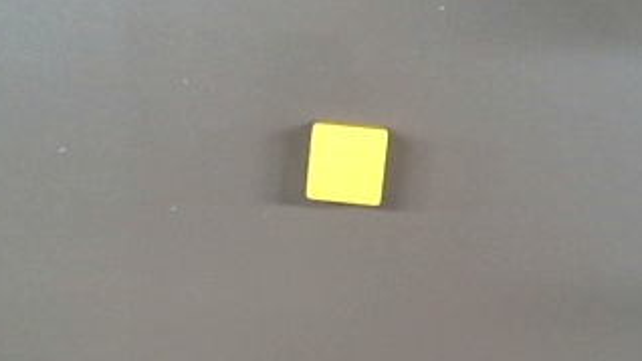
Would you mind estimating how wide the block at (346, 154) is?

~4.9 centimetres

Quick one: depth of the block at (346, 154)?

~51.4 centimetres

